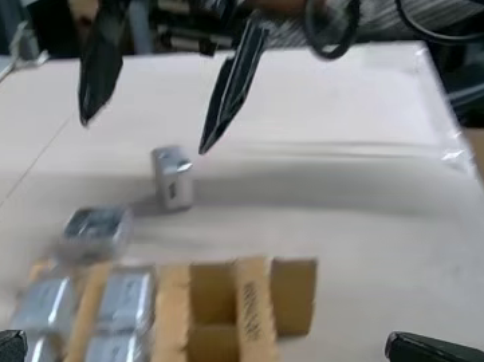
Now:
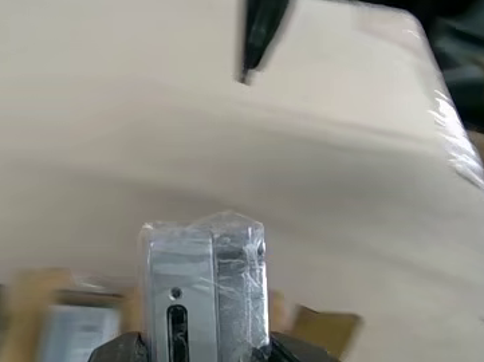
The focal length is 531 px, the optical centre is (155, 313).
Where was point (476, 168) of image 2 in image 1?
[466, 158]
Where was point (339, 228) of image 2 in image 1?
[337, 218]
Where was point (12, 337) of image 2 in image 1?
[86, 297]
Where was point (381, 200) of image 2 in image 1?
[375, 194]
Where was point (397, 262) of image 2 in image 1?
[385, 236]
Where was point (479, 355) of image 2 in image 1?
[449, 293]
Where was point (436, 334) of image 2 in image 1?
[413, 282]
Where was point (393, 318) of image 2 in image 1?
[377, 274]
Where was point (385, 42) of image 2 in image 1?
[391, 72]
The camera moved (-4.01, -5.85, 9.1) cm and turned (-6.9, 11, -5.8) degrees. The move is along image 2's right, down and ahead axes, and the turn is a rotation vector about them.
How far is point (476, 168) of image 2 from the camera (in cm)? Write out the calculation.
Match in image 1: (466, 158)
Lens distortion: too large to triangulate
Estimated depth ≈ 37.2 cm
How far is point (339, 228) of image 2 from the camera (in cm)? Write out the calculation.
Match in image 1: (337, 218)
Lens distortion: small
Corrected for the turn = (337, 218) rotated by (6.9, -11, 5.8) degrees = (244, 170)
Disparity in x = 244 − 339 = -95 px
Pixels from centre = 244 − 155 = 89 px
Depth = (focal length × move right − pixels from centre × move ahead) / disparity = (531 × (-4.01) − 89 × 9.1) / (-95) = (-2129.31 − 809.9) / (-95) = -2939.21 / (-95) = 30.9 cm
